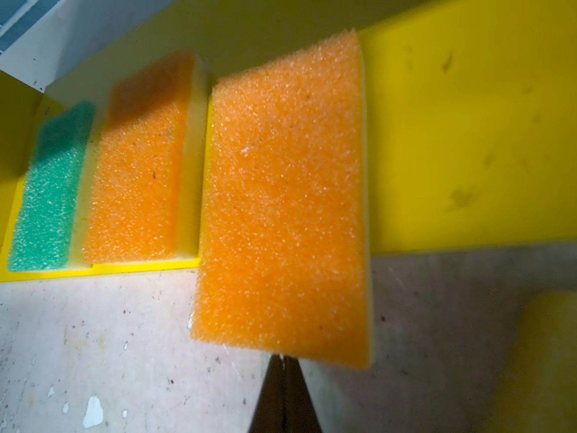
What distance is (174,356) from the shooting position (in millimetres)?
137

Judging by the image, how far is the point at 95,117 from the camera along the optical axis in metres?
0.18

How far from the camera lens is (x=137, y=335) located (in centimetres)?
15.2

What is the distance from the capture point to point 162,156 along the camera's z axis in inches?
5.08

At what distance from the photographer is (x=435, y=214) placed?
0.09 m

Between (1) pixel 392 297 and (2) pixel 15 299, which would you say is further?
(2) pixel 15 299

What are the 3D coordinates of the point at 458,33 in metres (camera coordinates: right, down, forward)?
(0.069, -0.070, 0.104)

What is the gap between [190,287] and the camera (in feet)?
0.47

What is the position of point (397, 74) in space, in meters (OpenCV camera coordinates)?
(0.048, -0.058, 0.111)

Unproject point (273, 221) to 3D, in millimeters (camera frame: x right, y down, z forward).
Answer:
(-6, 2, 93)

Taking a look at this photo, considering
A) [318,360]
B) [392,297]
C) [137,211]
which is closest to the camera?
[318,360]

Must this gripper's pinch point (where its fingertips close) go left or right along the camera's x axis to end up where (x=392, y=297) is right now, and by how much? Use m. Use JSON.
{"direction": "right", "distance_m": 0.047}

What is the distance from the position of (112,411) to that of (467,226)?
217 mm

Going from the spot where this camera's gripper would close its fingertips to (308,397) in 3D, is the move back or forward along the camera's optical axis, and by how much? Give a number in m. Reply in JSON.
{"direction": "back", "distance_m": 0.022}

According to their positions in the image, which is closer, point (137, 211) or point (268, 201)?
point (268, 201)

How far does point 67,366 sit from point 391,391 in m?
0.22

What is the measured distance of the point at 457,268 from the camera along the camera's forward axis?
0.10m

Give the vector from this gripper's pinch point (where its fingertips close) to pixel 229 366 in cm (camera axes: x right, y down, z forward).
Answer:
(-2.7, 1.8, 3.0)

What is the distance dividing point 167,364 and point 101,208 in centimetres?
9.5

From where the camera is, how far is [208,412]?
0.12m

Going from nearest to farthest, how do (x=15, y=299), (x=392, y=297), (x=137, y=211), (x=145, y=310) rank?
(x=392, y=297) < (x=137, y=211) < (x=145, y=310) < (x=15, y=299)

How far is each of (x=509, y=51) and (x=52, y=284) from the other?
326 millimetres

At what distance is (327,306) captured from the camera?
0.258ft

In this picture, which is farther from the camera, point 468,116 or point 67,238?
point 67,238

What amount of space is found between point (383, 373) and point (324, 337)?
0.132 ft

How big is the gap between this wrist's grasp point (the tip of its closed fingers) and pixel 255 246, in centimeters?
4.4

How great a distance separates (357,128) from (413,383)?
92mm
